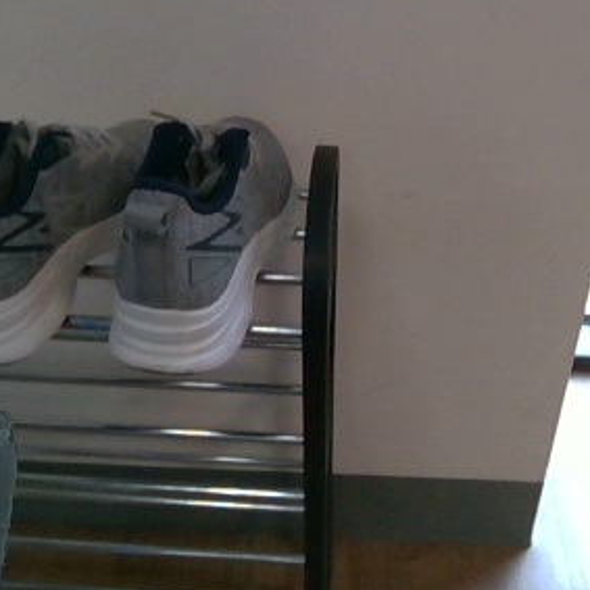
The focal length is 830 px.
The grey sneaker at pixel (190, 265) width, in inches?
Approximately 3.2 inches.

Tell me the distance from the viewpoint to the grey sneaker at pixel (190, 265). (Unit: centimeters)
About 44.6 centimeters from the camera.

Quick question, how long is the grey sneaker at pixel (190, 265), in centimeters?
It's about 15.2 centimeters long.

